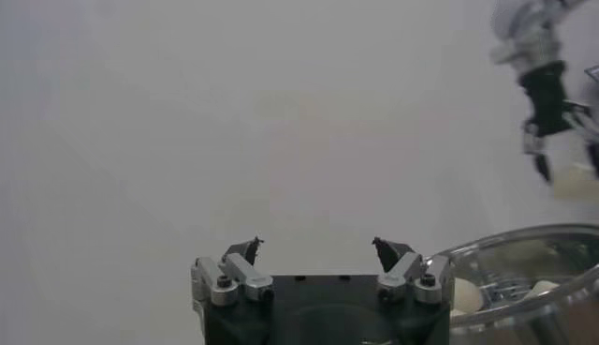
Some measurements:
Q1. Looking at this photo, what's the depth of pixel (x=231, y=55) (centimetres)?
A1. The depth is 69.7 cm.

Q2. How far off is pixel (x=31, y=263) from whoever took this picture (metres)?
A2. Approximately 0.576 m.

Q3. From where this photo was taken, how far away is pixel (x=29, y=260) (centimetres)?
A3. Estimated at 57.6 cm.

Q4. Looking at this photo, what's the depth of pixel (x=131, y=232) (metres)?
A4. It's 0.615 m away.

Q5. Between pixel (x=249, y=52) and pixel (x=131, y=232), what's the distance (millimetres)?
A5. My estimate is 461 mm.

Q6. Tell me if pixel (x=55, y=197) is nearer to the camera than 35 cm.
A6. no

